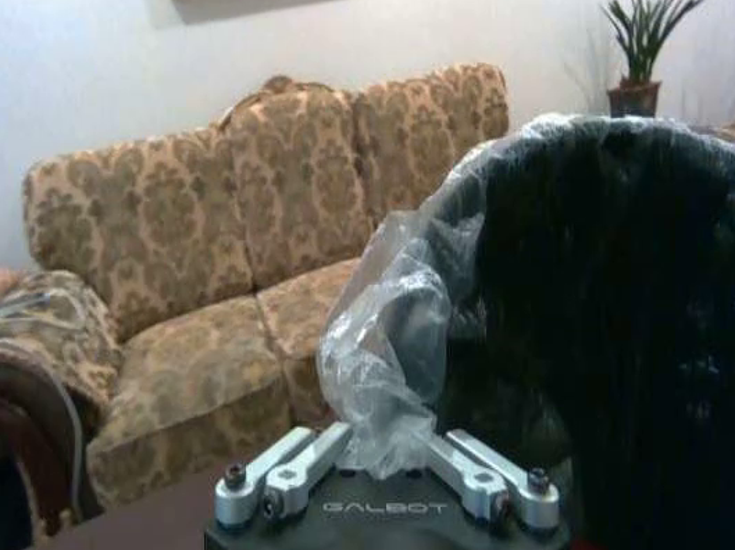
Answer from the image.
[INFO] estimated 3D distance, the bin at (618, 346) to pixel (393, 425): 0.16 meters
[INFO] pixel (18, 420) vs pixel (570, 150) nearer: pixel (570, 150)
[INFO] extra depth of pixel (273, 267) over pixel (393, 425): 1.68 meters
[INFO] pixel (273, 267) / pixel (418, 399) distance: 1.73 meters
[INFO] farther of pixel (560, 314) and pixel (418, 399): pixel (560, 314)
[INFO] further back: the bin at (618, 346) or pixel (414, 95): pixel (414, 95)
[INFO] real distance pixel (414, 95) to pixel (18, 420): 1.69 meters
